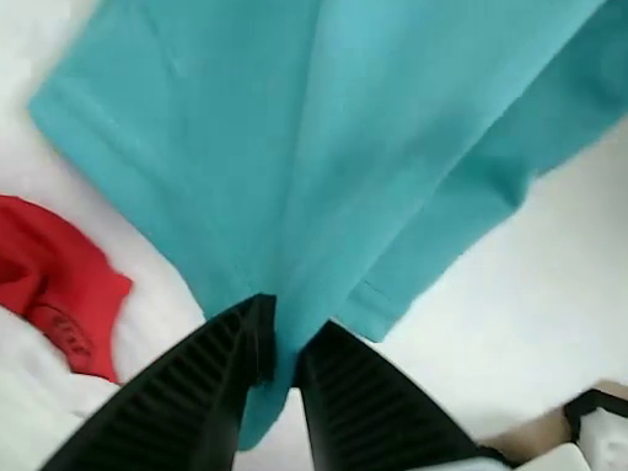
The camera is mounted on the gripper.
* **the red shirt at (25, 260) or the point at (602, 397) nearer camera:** the red shirt at (25, 260)
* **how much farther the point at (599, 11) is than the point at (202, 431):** 3.6 inches
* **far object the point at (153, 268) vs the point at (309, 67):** the point at (153, 268)
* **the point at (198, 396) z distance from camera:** 3.8 inches
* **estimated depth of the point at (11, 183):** 7.9 inches
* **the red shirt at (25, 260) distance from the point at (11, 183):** 1.2 inches
